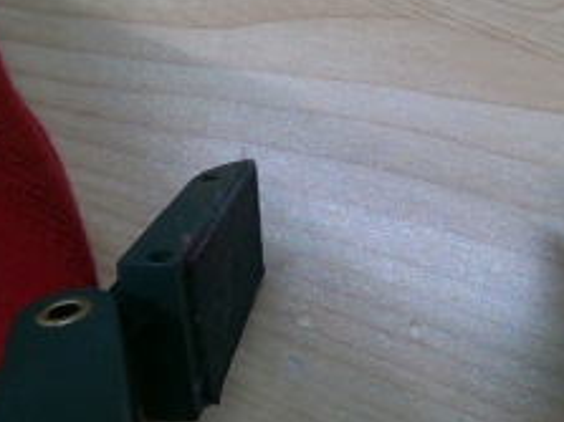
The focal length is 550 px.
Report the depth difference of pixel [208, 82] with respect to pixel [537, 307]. 3.4 centimeters
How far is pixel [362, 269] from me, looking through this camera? 11.2 centimeters
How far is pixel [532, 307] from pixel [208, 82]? 9.0 centimeters
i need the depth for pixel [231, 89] 13.5 centimeters
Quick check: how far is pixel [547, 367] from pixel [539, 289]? 1.5 centimeters
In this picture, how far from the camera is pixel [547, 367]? 9.8 centimeters
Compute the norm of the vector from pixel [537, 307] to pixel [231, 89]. 8.5 centimeters
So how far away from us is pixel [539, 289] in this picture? 10.4 centimeters
